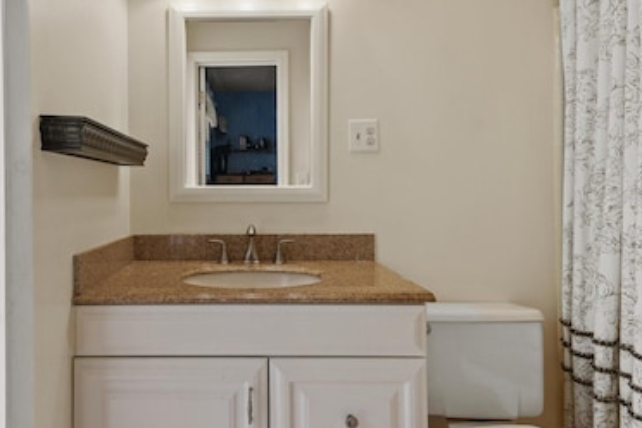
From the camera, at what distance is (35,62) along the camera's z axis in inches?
35.1

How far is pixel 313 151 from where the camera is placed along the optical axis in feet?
5.77

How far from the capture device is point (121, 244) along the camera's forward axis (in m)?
1.49

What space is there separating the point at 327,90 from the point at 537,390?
1228 millimetres

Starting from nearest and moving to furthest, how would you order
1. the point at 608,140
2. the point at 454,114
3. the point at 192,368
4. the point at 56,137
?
the point at 56,137 < the point at 192,368 < the point at 608,140 < the point at 454,114

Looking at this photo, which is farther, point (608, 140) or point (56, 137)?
point (608, 140)

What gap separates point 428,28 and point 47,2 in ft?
4.42

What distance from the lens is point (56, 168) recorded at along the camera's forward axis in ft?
3.31

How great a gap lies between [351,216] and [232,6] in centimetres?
92

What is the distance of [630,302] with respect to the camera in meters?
1.46

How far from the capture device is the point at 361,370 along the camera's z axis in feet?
4.11

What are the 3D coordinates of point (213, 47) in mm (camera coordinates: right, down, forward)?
(-422, -644, 1680)

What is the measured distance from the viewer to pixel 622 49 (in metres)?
1.49

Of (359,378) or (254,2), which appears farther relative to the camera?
(254,2)

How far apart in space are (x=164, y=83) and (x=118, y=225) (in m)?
0.58

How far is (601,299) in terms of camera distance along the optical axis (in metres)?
1.55

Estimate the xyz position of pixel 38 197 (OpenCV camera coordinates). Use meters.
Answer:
(-0.63, -0.04, 0.92)

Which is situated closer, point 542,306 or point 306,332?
point 306,332

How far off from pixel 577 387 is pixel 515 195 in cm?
67

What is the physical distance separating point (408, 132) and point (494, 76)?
0.38 meters

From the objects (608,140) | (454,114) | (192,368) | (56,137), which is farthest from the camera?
(454,114)

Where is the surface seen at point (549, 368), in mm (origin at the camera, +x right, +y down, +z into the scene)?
(818, 563, 1931)

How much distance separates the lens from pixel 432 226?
1847 millimetres
